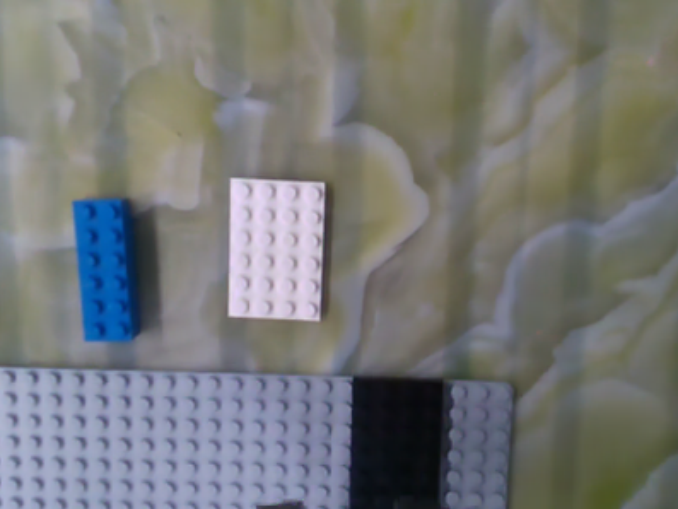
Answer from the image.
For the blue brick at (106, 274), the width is 1.9 cm.
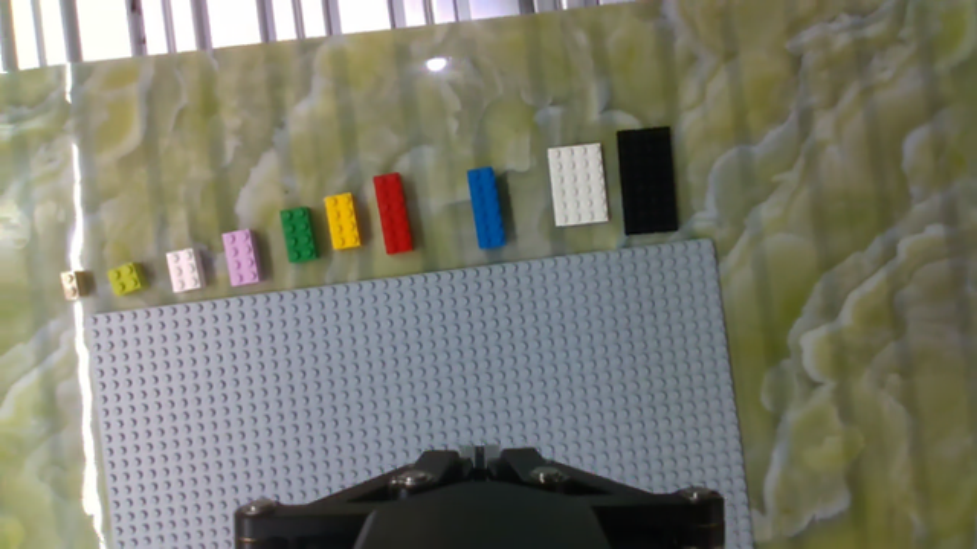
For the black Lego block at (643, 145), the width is 3.1 cm.
